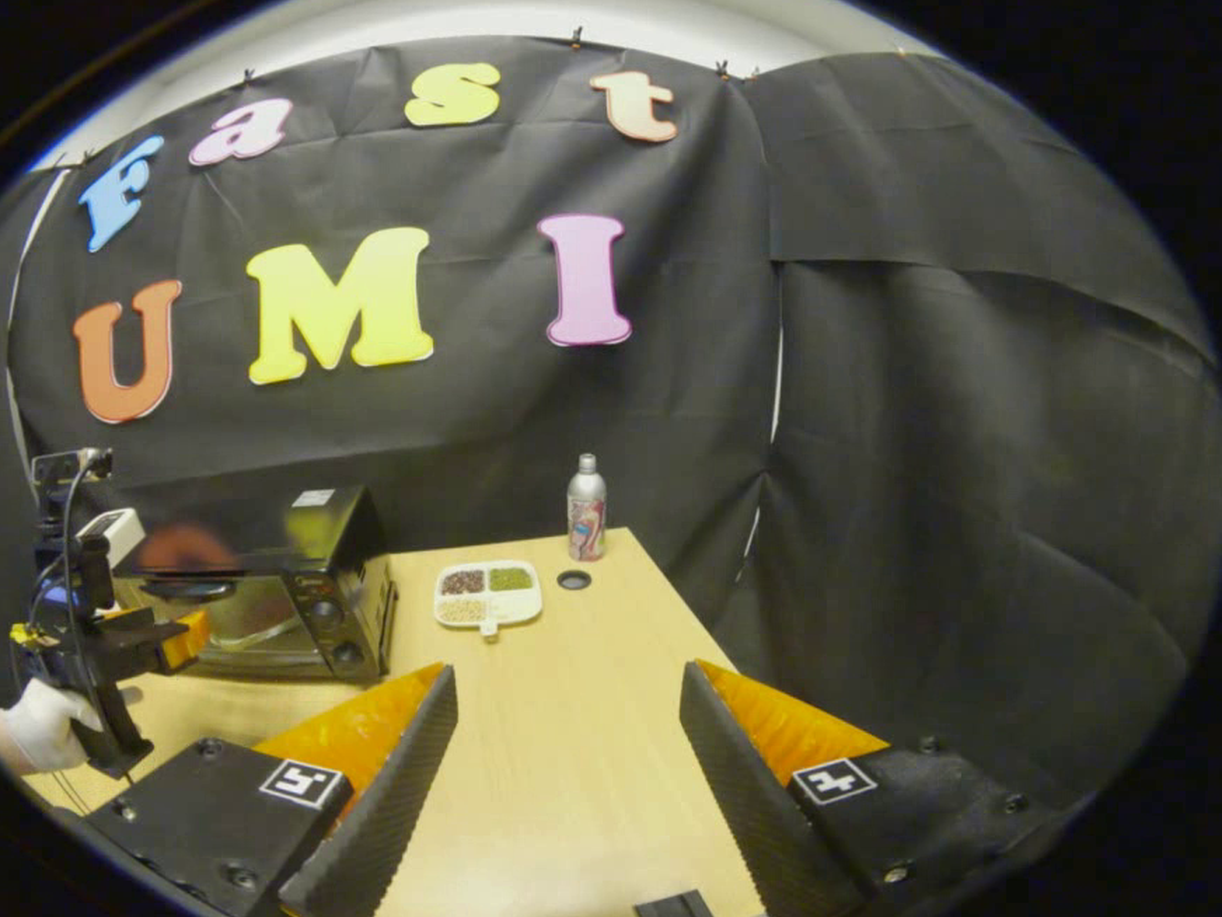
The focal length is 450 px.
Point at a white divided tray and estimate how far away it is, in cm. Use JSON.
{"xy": [479, 609], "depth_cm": 60.8}
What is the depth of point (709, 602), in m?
1.160
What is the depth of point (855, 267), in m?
0.608
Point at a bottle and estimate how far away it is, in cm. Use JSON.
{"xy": [586, 492], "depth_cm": 71.7}
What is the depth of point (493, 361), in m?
0.790
